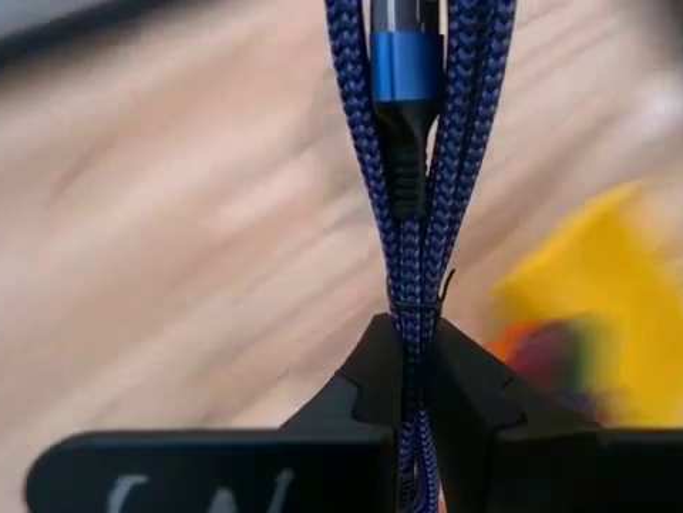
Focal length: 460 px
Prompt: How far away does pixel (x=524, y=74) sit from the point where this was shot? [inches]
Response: Maybe 16.2 inches.

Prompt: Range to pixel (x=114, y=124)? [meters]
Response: The depth is 0.308 meters.

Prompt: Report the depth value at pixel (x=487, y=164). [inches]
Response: Pixel (x=487, y=164) sits about 14.9 inches away.

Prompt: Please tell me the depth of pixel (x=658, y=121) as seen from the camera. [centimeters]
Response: Roughly 44.9 centimeters from the viewpoint.

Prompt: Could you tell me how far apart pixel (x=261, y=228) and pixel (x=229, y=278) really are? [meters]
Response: Roughly 0.040 meters in a straight line.

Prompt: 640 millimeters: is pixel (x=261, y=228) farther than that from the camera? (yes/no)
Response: No

